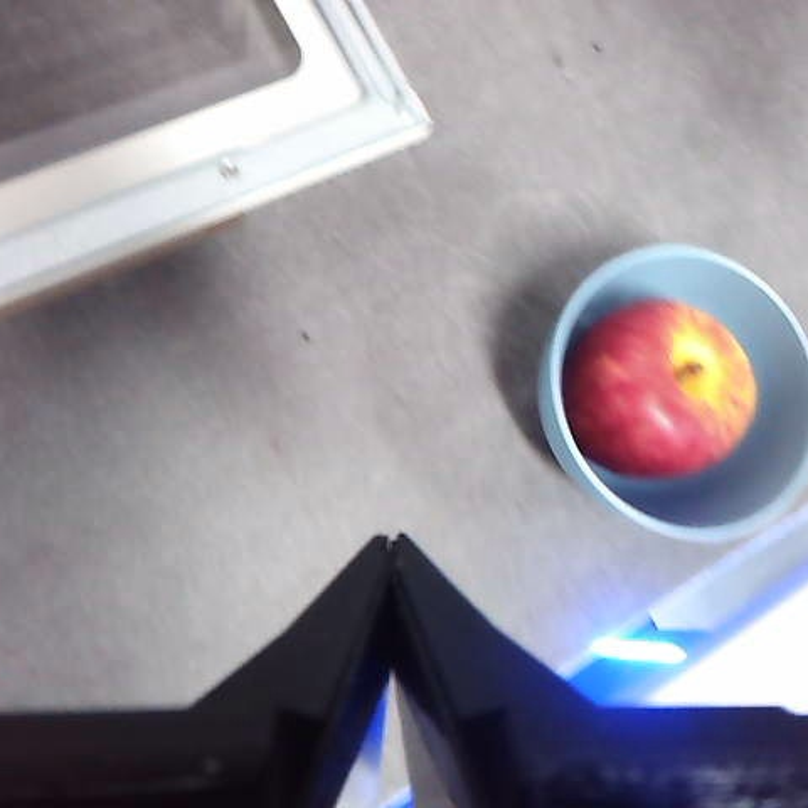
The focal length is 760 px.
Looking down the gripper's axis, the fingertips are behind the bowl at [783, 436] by 18 cm.
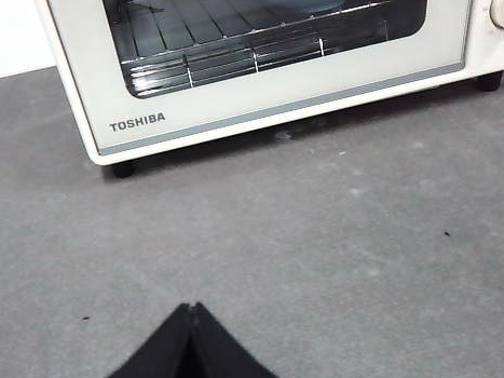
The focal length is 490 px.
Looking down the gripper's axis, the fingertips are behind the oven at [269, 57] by 26 cm.
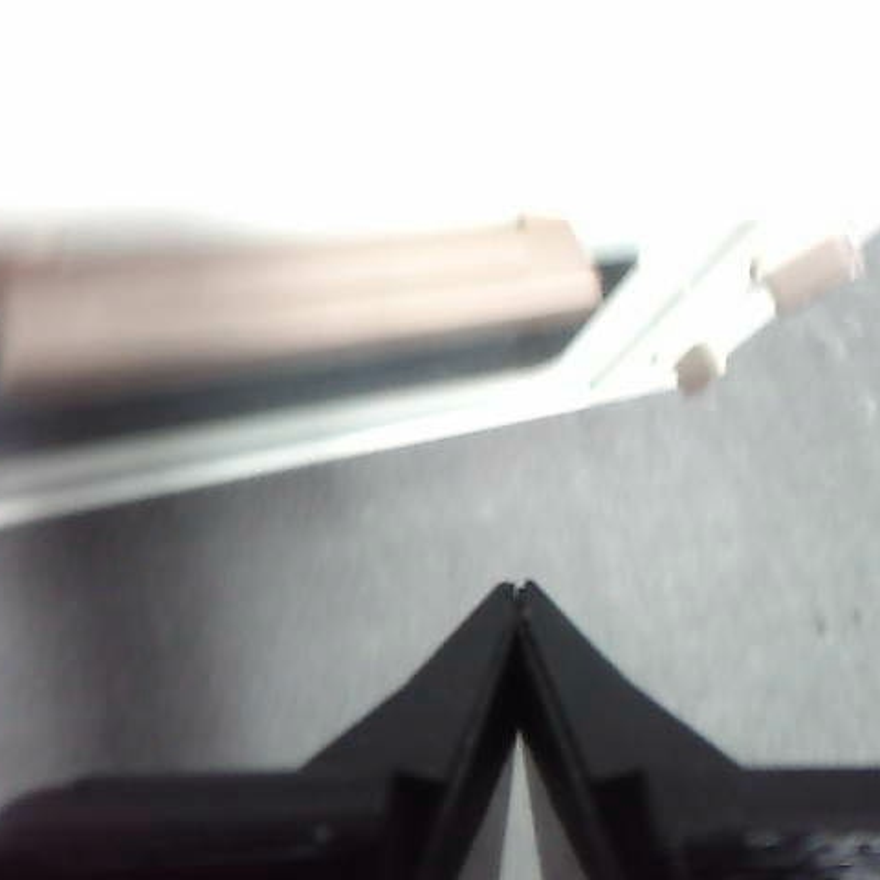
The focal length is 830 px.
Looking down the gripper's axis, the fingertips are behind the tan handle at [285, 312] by 7 cm.
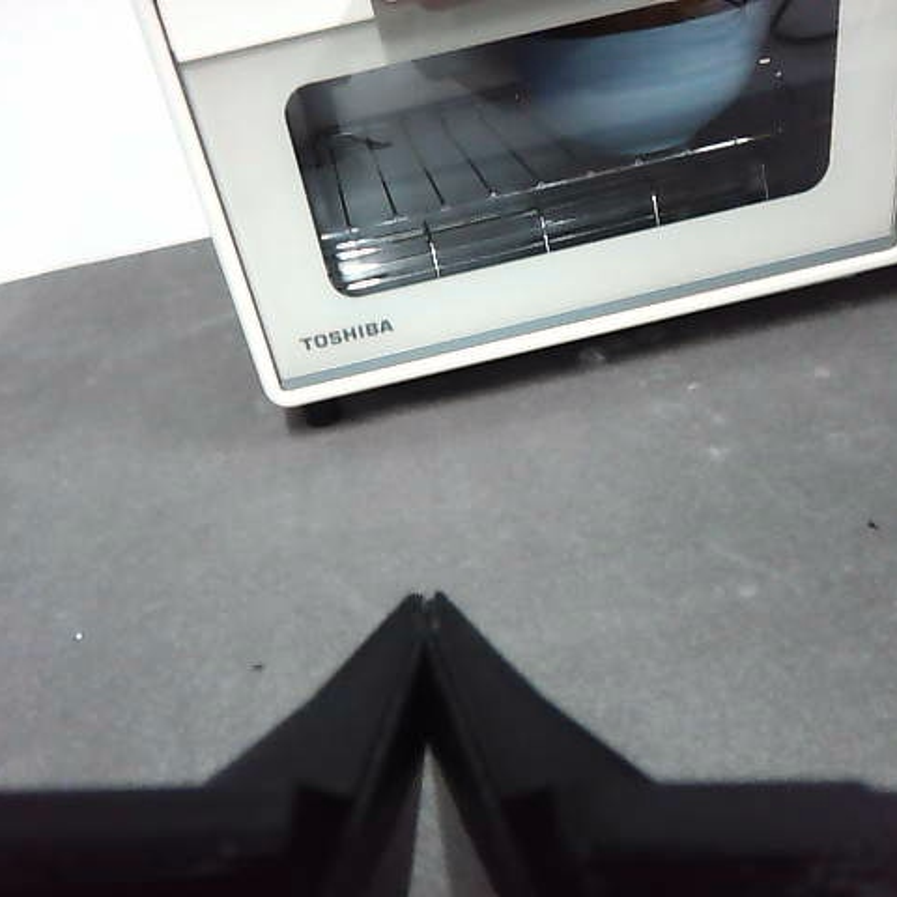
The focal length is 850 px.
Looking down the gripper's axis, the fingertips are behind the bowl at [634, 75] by 25 cm.
